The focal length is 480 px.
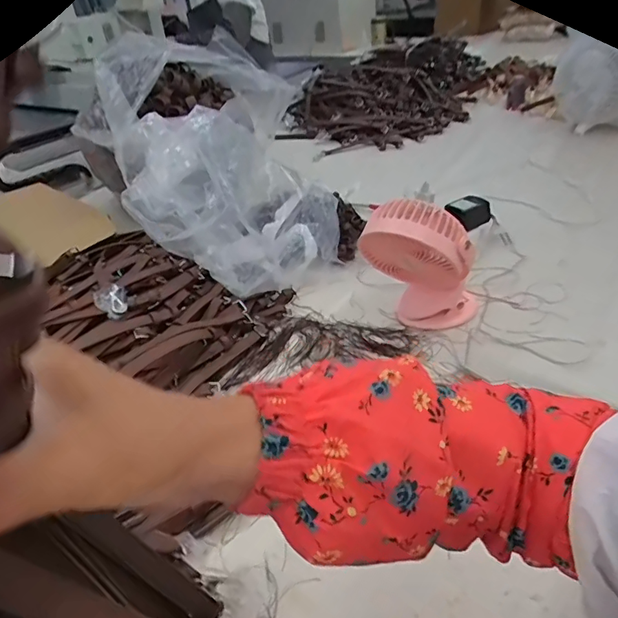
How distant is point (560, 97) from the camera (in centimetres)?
99.6

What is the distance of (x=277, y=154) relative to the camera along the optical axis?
126.8cm

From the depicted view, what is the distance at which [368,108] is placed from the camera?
1251 mm

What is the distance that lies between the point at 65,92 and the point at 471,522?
1608mm

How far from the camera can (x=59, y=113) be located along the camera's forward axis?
1.475 m

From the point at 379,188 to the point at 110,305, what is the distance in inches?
32.36

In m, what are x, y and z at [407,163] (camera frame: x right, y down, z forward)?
(0.247, -0.365, 1.213)

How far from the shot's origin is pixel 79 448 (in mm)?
172

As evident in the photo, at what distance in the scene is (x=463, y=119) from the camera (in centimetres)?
121.4

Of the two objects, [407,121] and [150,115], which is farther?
[407,121]

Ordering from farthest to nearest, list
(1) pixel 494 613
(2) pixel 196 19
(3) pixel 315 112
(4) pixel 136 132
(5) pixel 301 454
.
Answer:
(2) pixel 196 19 → (3) pixel 315 112 → (4) pixel 136 132 → (1) pixel 494 613 → (5) pixel 301 454

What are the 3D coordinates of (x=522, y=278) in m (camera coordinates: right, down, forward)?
(0.317, -0.046, 0.720)

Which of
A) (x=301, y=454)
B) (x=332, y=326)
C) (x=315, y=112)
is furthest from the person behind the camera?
(x=315, y=112)

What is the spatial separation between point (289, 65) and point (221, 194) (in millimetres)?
1417

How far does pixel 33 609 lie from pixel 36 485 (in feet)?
0.161

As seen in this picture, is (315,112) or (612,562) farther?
(315,112)

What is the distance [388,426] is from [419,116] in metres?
1.192

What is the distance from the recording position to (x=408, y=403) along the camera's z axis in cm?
24.5

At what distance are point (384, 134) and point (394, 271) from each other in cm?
67.1

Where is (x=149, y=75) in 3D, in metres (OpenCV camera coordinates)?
(-0.274, -0.400, 0.832)

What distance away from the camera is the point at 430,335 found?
0.665 m

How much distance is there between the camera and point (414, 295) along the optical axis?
68.6cm

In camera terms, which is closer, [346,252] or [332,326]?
[332,326]
